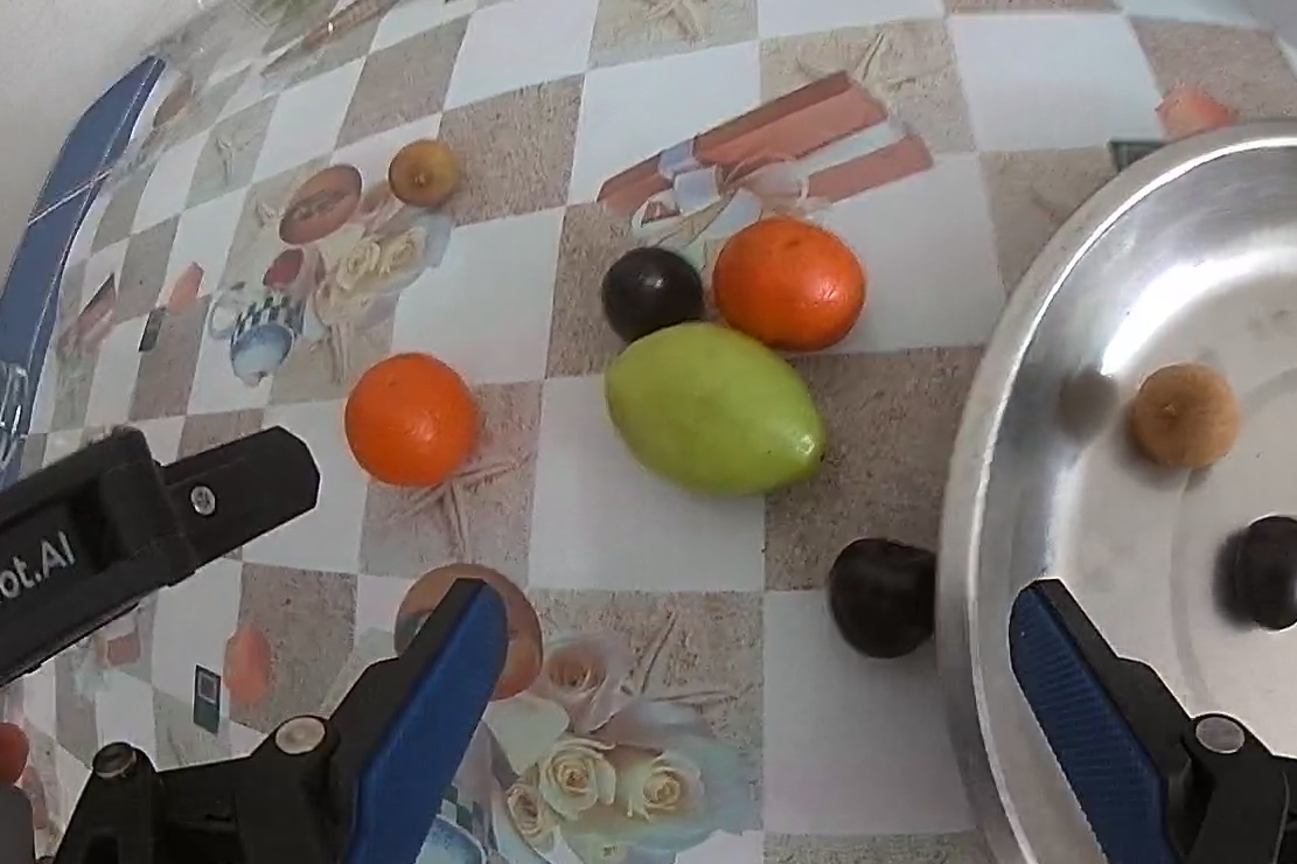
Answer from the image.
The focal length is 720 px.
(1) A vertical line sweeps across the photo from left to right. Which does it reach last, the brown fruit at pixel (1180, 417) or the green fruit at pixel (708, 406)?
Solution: The brown fruit.
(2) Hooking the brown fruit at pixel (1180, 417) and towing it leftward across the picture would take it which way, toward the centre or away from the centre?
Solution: Toward the centre.
